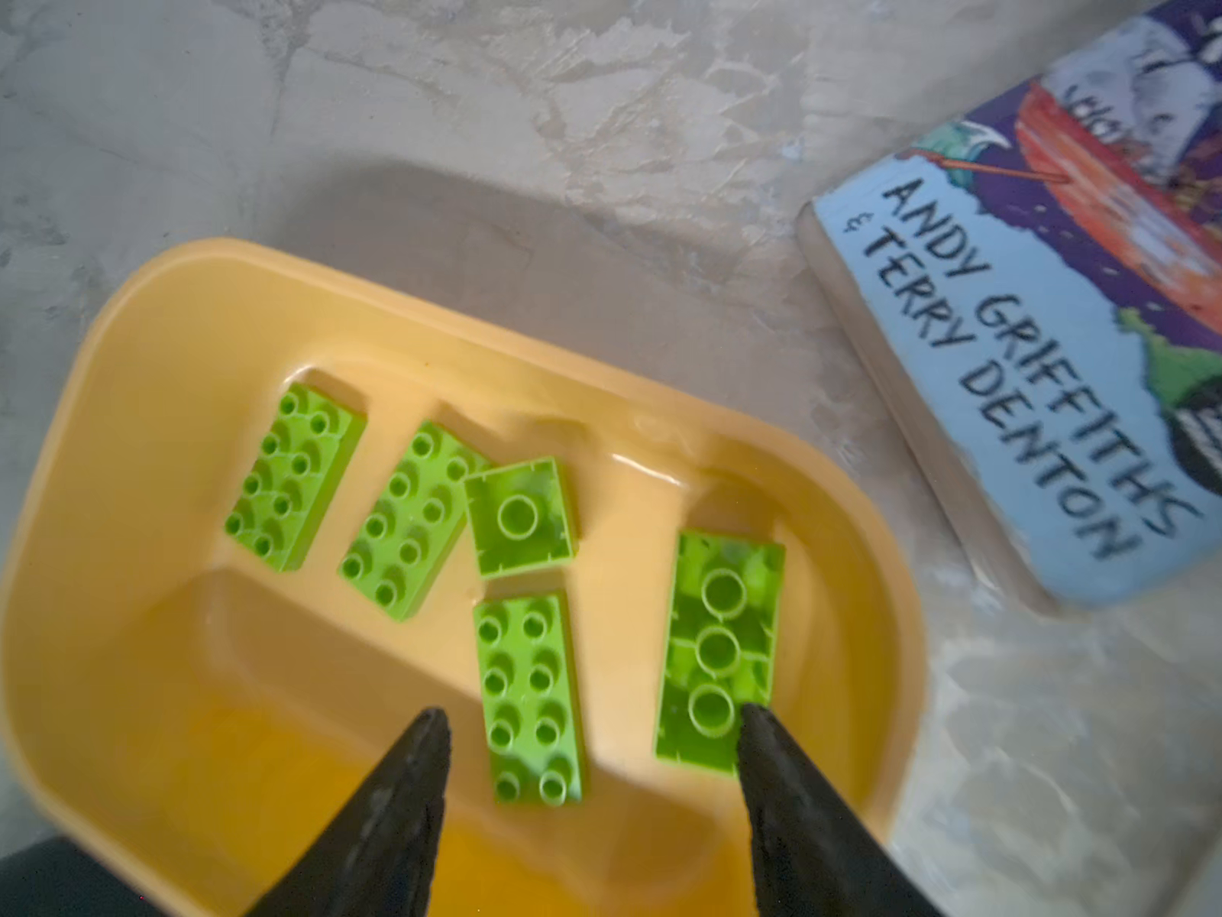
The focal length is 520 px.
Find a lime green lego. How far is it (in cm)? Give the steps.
Pixel: (310, 441)
Opposite edges: (257, 555), (328, 399)
Size in pixels = √((328 - 257)² + (555 - 399)²) = 171 px
Real size ≈ 6.3 cm
Depth = focal length × real size / size in pixels = 520 × 6.3 / 171 = 19.2 cm
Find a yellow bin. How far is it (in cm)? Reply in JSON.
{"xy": [208, 689], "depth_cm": 20.1}
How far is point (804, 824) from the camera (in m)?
0.07
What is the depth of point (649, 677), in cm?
18.2
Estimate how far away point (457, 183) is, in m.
0.21
